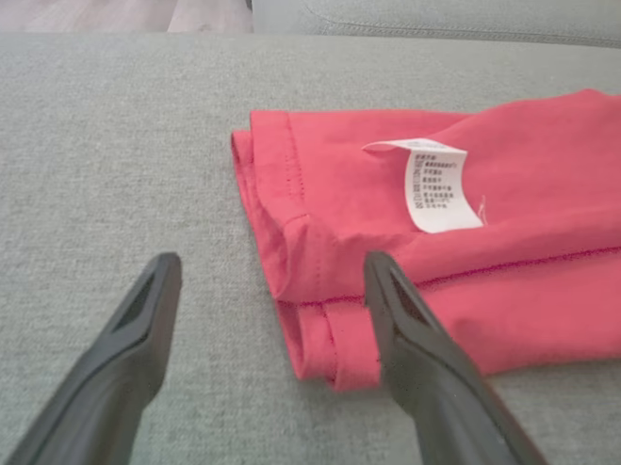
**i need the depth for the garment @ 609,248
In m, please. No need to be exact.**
0.18

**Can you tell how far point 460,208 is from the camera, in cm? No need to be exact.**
18

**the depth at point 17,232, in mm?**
162

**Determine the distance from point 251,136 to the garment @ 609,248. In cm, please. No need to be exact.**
14

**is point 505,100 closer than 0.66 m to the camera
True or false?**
true

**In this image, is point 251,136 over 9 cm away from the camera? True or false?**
true

